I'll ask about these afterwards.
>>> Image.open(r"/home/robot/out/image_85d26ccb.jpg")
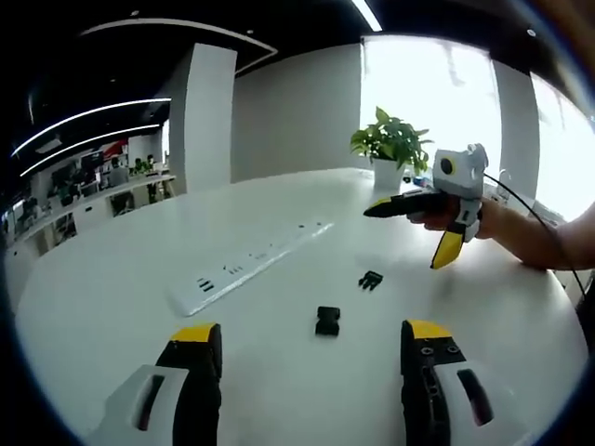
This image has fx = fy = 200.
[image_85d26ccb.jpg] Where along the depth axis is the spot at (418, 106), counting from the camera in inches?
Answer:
Looks like 63.6 inches.
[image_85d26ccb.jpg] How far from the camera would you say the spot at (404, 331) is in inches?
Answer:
Around 3.4 inches.
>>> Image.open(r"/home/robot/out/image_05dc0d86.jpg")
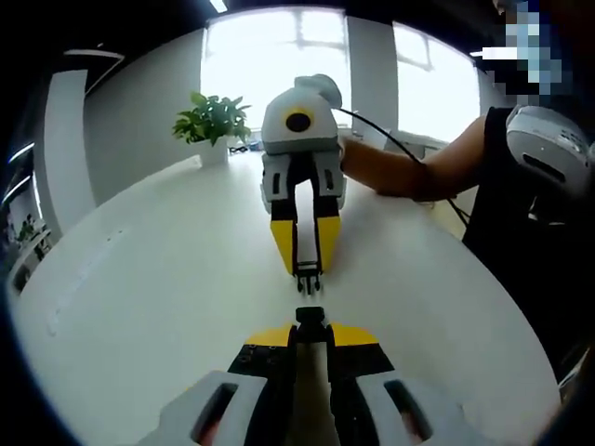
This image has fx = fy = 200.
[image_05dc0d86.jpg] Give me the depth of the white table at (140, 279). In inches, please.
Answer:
6.9 inches.
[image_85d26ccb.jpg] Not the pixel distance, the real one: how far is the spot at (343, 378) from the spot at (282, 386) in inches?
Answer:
Close to 1.7 inches.
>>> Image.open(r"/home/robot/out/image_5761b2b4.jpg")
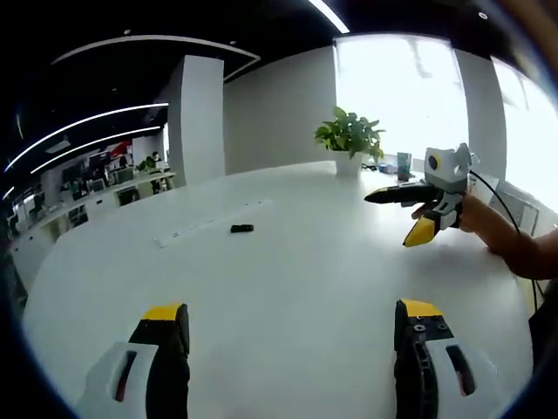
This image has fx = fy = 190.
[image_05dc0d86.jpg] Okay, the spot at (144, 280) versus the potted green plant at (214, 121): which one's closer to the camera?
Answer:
The spot at (144, 280) is nearer the lens.
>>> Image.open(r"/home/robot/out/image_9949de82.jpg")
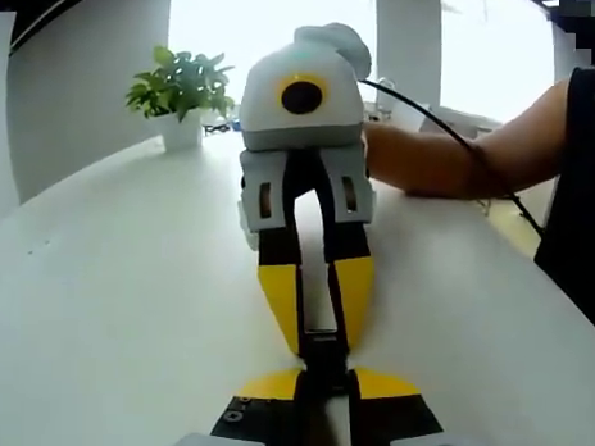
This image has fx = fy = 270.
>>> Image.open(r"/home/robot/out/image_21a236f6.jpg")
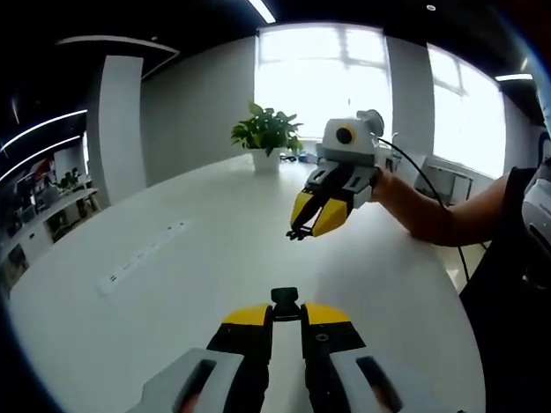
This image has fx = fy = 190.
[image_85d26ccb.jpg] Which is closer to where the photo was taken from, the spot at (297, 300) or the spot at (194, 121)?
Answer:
The spot at (297, 300) sits closer.
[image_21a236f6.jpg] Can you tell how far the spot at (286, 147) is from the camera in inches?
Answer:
About 37.0 inches from the camera.
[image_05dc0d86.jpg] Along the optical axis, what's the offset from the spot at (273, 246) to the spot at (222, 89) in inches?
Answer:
The spot at (222, 89) is farther by 56.9 inches.
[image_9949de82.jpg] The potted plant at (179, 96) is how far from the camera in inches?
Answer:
27.5 inches.
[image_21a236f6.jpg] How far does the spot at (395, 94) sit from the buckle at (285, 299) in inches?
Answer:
Looks like 98.4 inches.
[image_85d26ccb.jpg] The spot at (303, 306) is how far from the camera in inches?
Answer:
7.1 inches or so.
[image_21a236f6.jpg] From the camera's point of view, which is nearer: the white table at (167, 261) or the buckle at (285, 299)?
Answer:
The buckle is nearer the lens.
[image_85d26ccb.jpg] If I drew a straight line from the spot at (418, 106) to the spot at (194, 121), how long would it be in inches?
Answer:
approx 102.4 inches
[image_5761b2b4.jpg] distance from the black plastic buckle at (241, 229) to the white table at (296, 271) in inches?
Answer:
6.0 inches or so.
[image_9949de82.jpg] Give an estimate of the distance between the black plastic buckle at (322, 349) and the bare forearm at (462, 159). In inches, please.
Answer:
Straight line: 12.1 inches.
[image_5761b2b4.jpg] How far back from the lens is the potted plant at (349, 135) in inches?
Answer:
That's 31.2 inches.
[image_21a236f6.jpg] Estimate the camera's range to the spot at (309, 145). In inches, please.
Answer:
81.3 inches or so.
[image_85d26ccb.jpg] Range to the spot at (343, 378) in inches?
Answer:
I'd say 4.3 inches.
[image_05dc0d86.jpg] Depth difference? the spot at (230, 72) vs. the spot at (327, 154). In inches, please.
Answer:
Roughly 53.8 inches.
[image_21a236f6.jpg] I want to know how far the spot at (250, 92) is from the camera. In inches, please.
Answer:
It's roughly 81.6 inches from the lens.
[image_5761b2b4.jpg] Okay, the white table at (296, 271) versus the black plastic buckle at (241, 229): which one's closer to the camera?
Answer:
That would be the white table.
